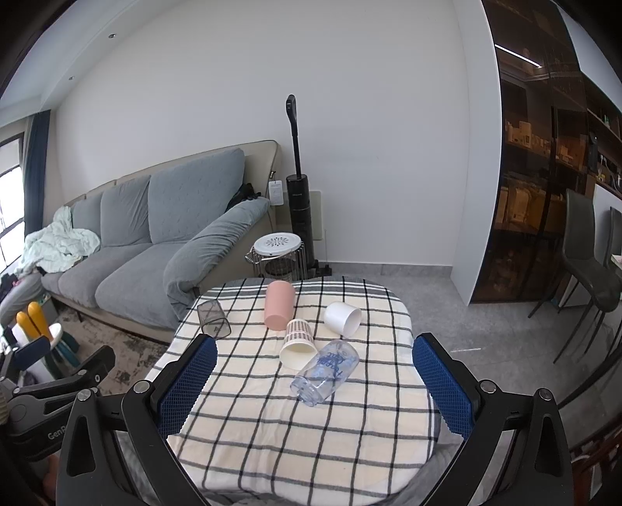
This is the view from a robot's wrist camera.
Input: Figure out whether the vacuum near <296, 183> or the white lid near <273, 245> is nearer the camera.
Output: white lid
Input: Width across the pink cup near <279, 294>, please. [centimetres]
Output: 6.6
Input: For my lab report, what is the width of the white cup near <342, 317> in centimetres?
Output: 8.1
